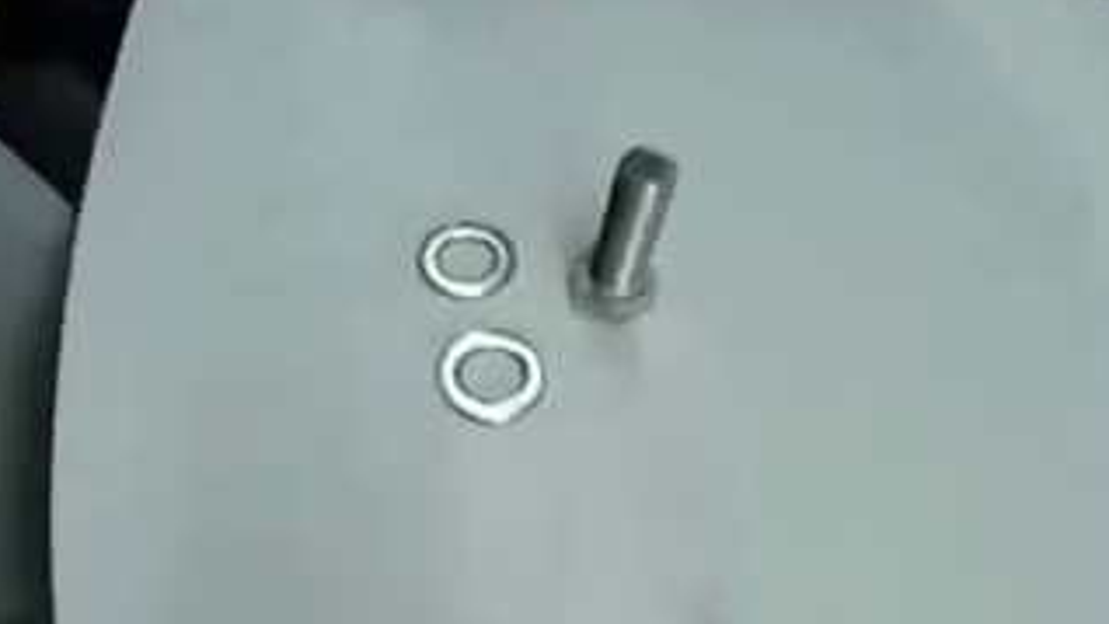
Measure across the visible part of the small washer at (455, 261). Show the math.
Physical span ≈ 3.6 cm
Endpoints: (420, 261), (514, 261)
Span in the image = 514 - 420 = 94 px
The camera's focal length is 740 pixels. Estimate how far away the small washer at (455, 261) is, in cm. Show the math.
Distance from the camera = focal length * physical span / span in the image = 740 * 3.6 / 94 = 28.3 cm
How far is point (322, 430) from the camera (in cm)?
23.9
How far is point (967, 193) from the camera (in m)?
0.337
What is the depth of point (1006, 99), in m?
0.397
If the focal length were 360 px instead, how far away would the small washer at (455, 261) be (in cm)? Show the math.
Distance from the camera = focal length * physical span / span in the image = 360 * 3.6 / 94 = 13.8 cm
